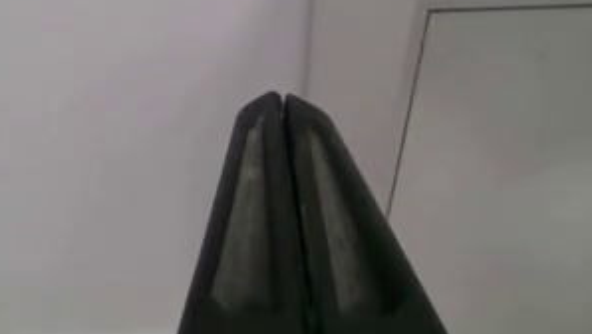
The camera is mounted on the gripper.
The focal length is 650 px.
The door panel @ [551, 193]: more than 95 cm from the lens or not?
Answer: No.
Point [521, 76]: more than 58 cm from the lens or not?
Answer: No.
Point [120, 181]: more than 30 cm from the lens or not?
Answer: Yes.
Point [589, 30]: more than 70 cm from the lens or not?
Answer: No.
